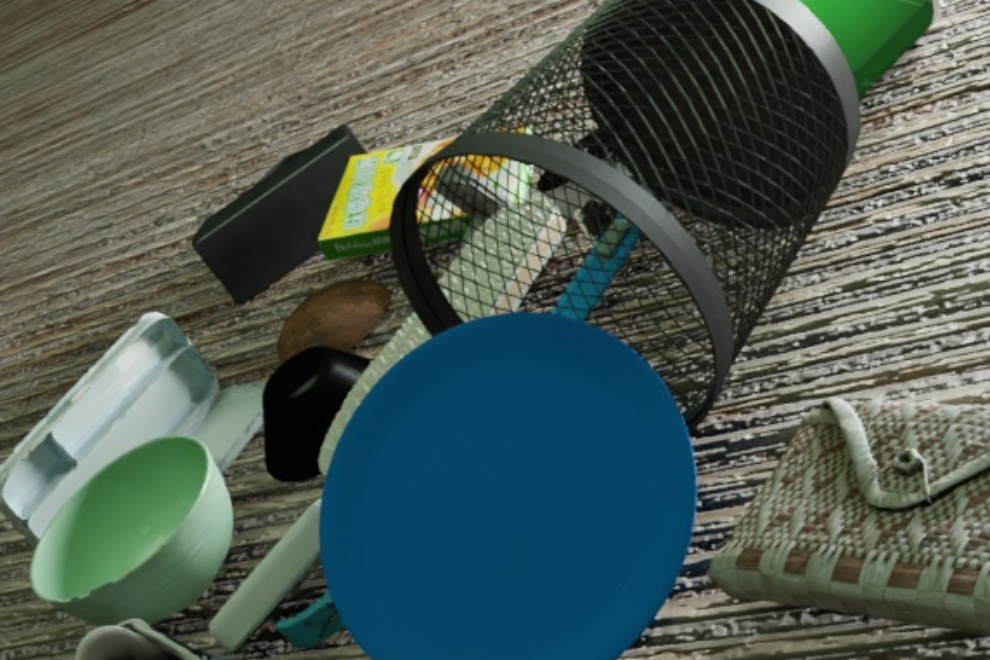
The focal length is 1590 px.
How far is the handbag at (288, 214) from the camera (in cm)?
151.0
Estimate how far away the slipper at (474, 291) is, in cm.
111.8
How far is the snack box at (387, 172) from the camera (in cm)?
132.4
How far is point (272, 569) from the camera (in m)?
1.00
